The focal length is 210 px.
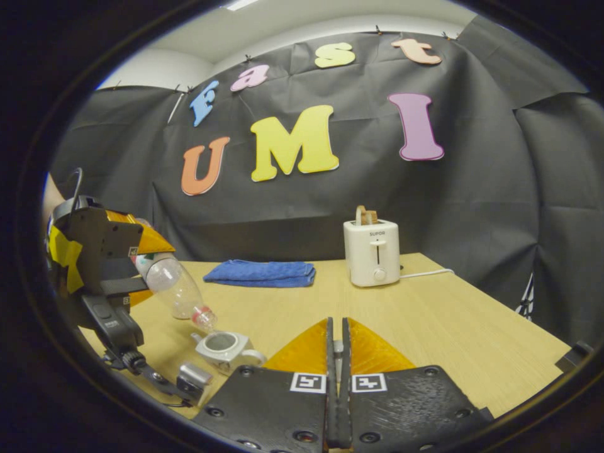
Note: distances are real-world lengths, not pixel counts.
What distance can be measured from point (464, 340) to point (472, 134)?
72.3 centimetres

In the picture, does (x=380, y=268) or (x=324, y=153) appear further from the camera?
(x=324, y=153)

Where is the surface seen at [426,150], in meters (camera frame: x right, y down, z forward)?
(0.393, -0.299, 0.551)

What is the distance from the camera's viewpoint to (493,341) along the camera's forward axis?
146 millimetres

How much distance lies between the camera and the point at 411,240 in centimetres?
66.6

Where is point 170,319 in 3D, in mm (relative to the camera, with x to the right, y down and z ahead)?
(-309, 219, 349)

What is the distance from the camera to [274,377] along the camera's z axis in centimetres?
6.4

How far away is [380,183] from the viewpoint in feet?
2.130

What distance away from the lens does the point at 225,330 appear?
32.0 centimetres

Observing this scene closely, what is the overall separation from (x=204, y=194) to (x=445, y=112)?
1.101 m

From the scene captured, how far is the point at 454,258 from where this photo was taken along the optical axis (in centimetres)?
57.9

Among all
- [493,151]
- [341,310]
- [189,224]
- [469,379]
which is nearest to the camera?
[469,379]

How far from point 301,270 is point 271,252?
292mm

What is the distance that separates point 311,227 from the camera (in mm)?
763

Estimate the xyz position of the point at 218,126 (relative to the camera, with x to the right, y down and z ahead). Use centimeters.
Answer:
(-46.9, -60.8, 92.6)

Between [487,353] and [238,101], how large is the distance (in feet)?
4.401

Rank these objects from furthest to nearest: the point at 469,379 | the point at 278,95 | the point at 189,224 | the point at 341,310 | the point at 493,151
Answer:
the point at 189,224 > the point at 278,95 > the point at 493,151 > the point at 341,310 > the point at 469,379

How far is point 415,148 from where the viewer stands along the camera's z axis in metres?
0.567

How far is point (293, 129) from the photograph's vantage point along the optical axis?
29.66 inches

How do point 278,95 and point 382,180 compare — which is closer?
point 382,180

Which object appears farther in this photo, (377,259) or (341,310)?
(377,259)

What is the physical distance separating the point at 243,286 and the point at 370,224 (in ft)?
1.362

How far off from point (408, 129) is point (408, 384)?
74.5cm
